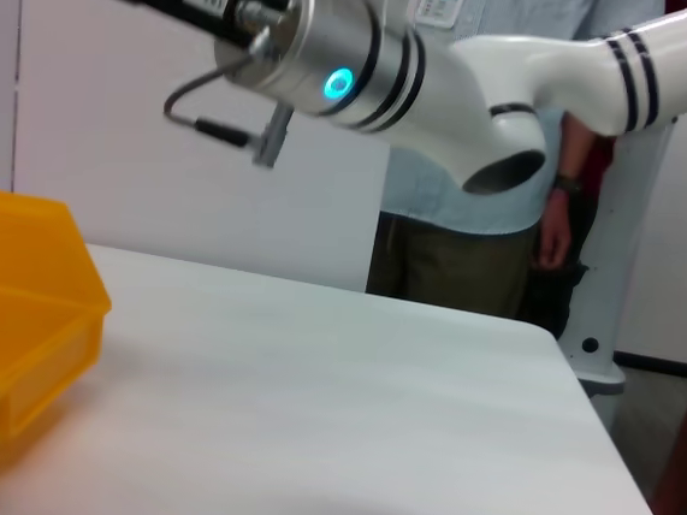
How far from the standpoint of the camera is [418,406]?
1.784 ft

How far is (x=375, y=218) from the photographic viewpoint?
31.70 inches

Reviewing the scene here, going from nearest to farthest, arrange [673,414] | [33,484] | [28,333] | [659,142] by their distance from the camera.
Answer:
[33,484]
[28,333]
[659,142]
[673,414]

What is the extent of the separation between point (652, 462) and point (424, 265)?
1446mm

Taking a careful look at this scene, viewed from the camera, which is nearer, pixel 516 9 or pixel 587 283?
pixel 516 9

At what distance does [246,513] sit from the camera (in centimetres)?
38.5

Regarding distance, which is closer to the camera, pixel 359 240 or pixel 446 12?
pixel 359 240

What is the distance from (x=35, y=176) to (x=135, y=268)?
6.47 inches

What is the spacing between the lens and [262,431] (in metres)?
0.469

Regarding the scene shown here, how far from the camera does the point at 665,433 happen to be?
2.476 meters

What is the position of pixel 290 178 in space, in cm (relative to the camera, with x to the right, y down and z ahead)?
(-5.7, -8.5, 78.8)

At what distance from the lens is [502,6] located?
106.1 centimetres

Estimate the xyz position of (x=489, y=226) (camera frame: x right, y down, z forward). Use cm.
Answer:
(23.5, -5.0, 119.3)

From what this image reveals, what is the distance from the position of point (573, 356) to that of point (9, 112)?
64.63 inches

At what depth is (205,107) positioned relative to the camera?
0.768 m

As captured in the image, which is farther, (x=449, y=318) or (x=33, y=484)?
(x=449, y=318)

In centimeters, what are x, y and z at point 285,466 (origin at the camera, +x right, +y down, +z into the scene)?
(-3.4, 12.4, 43.4)

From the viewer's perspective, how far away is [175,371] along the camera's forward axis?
53.2 cm

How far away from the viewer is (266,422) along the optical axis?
48.0cm

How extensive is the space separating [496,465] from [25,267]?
0.325 meters

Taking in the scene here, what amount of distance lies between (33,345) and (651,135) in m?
1.736

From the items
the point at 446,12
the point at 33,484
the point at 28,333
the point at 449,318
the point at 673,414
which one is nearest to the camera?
the point at 33,484

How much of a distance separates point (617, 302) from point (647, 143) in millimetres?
419
